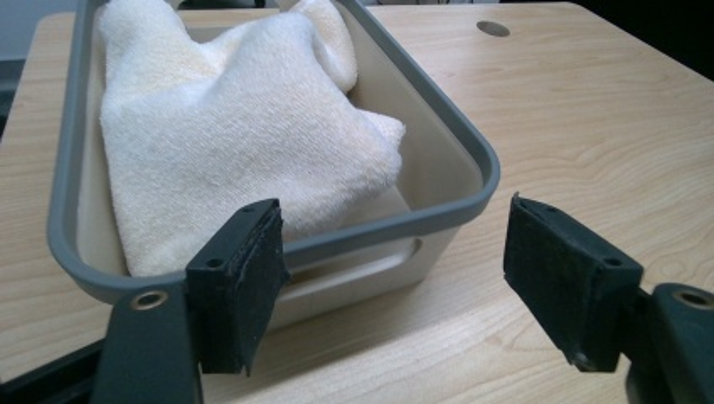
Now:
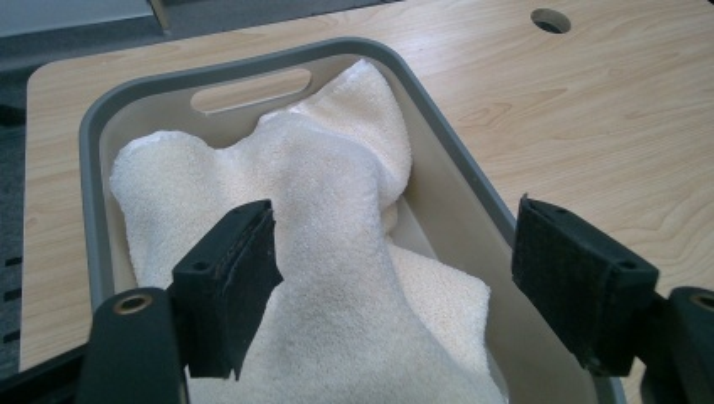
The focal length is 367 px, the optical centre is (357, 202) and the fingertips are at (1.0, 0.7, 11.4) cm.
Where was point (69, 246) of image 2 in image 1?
[49, 124]
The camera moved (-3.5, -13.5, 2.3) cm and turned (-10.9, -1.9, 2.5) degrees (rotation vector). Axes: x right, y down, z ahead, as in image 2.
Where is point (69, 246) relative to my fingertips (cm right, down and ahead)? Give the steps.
Same point in image 1: (49, 124)
Lens distortion: small
Corrected for the turn = (49, 124) rotated by (10.9, 1.9, -2.5) degrees = (48, 64)
Parallax in y = 64 - 246 = -182 px
Pixels from centre = 64 - 202 = -138 px
Depth = (focal length * move down - pixels from centre * move ahead) / parallax = (367 * (-13.5) - (-138) * 2.3) / (-182) = (-4954.5 - (-317.4)) / (-182) = -4637.1 / (-182) = 25.5 cm
Right of the camera ~ -20.2 cm
Down from the camera ~ 3.1 cm
From the fingertips = (right, down, depth) - fingertips = (-20.2, 3.1, 25.5) - (1.0, 0.7, 11.4) = (-21.2, 2.4, 14.1) cm
Between the fingers? no
